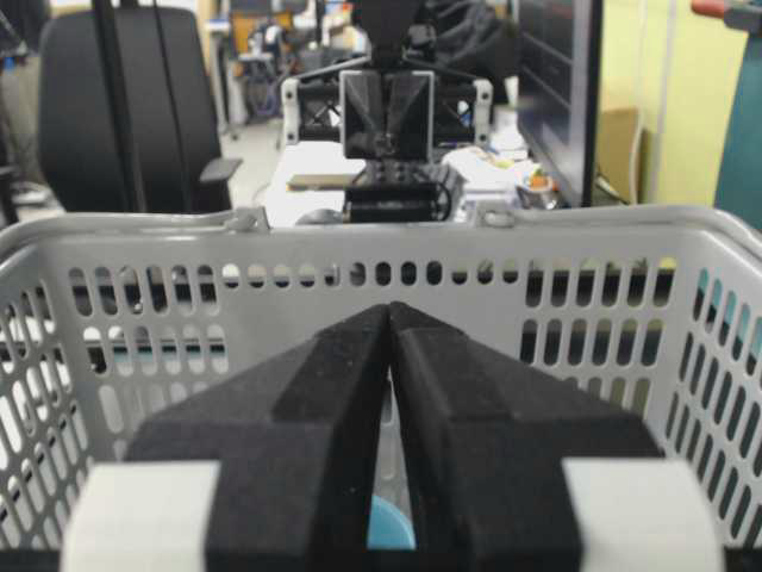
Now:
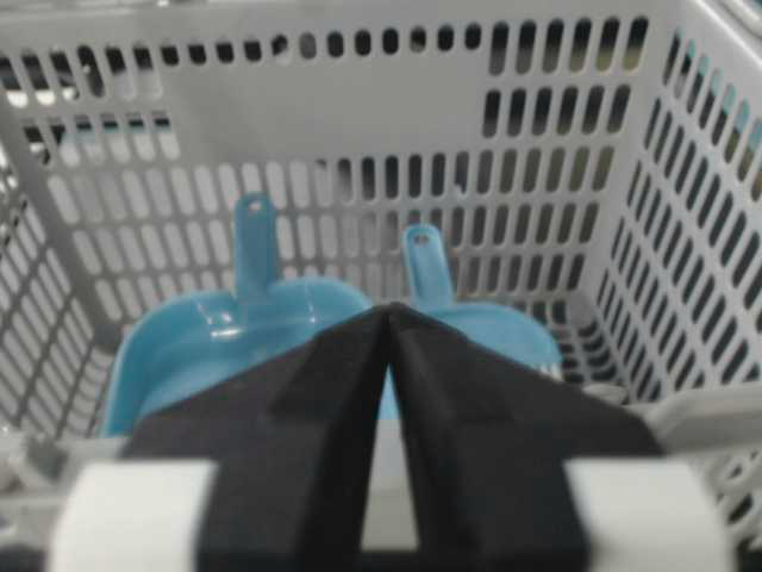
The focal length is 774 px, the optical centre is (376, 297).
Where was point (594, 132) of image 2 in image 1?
[629, 364]
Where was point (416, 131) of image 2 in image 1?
hidden
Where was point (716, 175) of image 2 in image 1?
[754, 403]
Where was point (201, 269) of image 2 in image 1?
hidden
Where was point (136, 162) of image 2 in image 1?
[185, 375]
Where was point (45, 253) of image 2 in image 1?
[85, 460]
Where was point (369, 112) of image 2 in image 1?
hidden
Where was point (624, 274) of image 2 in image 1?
hidden
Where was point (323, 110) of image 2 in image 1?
hidden
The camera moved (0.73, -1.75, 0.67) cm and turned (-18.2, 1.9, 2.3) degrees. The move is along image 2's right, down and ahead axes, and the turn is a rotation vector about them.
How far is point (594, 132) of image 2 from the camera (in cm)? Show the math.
In image 1: (629, 364)
Lens distortion: small
Corrected for the turn = (629, 364) rotated by (18.2, -1.9, -2.3) degrees = (604, 105)
Disparity in y = 105 − 132 = -27 px
Pixels from centre = 105 − 297 = -192 px
Depth = (focal length × move down − pixels from centre × move ahead) / disparity = (774 × (-1.75) − (-192) × 0.67) / (-27) = (-1354.5 − (-128.64)) / (-27) = -1225.86 / (-27) = 45.4 cm
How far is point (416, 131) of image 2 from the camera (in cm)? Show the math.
In image 1: hidden, so can't triangulate
Estimated depth ≈ 44.2 cm
